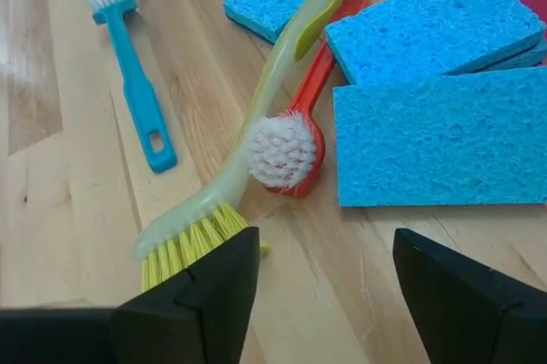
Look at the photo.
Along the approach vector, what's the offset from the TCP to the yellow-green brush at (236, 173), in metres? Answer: 0.075 metres in the pointing direction.
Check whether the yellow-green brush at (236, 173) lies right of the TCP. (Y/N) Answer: N
